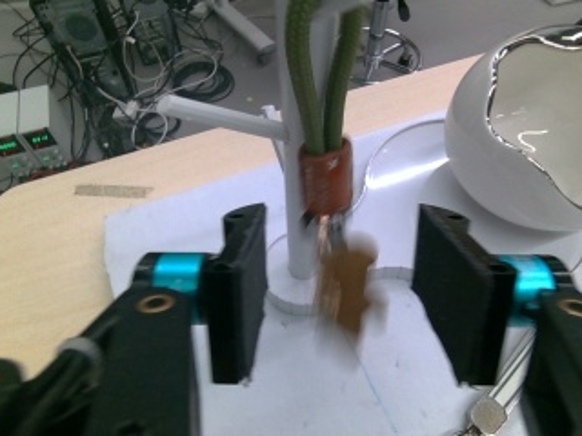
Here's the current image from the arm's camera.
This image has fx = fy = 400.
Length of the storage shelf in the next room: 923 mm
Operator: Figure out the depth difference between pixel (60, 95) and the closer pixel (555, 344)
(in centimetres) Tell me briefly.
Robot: Something like 134.3 centimetres.
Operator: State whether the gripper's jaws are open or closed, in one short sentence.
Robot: The gripper's jaws are open.
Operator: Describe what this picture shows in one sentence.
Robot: A robot gripper's two black fingers are on either side of a white stand with a green cord hanging from it, on a table with a shiny white bowl-like object and a cluttered floor of cables behind.
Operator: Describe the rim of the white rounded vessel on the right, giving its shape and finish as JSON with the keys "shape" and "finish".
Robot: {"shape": "wavy", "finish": "shiny silver"}
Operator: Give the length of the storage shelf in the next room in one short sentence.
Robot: The storage shelf in the next room is 923 mm long.
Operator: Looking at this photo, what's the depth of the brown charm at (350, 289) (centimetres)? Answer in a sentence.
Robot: I'd say 15.5 centimetres.
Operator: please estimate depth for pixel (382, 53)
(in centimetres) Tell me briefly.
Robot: 135.0 centimetres or so.
